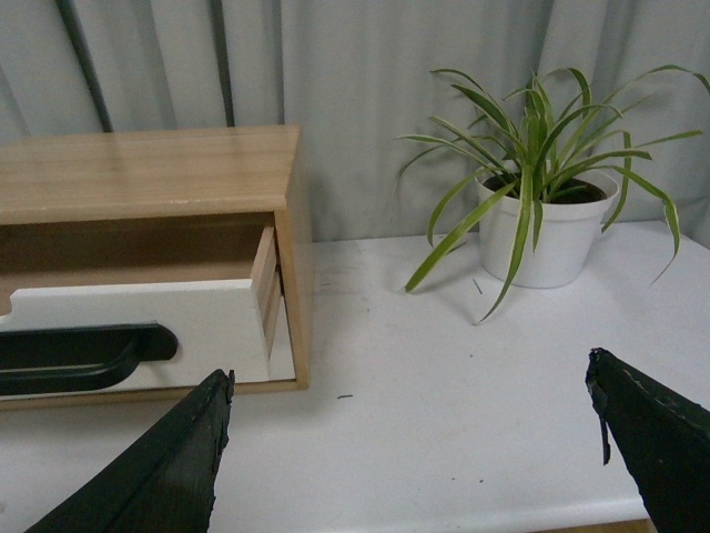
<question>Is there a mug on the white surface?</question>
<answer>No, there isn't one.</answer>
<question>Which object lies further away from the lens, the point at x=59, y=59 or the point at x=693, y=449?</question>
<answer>the point at x=59, y=59</answer>
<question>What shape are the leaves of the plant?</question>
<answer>They are long, narrow and arching, with pointed tips.</answer>
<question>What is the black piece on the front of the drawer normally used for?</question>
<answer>It is a handle for pulling the drawer open and pushing it shut.</answer>
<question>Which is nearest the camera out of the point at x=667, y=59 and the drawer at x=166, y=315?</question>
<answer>the drawer at x=166, y=315</answer>
